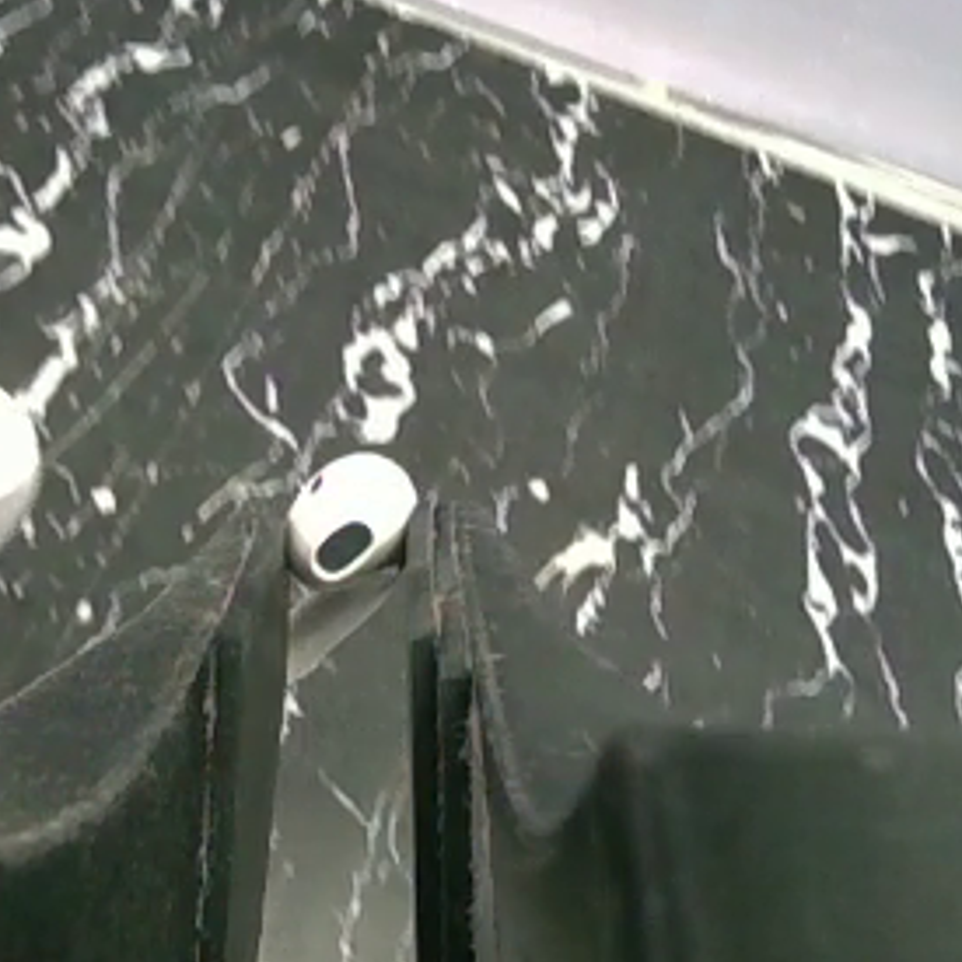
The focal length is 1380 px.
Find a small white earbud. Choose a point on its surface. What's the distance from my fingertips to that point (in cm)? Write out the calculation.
Where the fingertips would meet: at (351, 528), depth ≈ 14.9 cm
Small white earbud: at (358, 501), depth ≈ 14.7 cm
Ahead = object depth − fingertip depth = 14.7 − 14.9 = -0.2 cm
Right of the fingertips ≈ 0.1 cm
Down from the fingertips ≈ -0.3 cm
Total distance = √(ahead² + right² + down²) = √((-0.2)² + 0.1² + (-0.3)²) = 0.4 cm
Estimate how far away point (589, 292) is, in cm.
49.9
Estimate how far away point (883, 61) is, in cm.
56.6
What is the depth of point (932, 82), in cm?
56.7
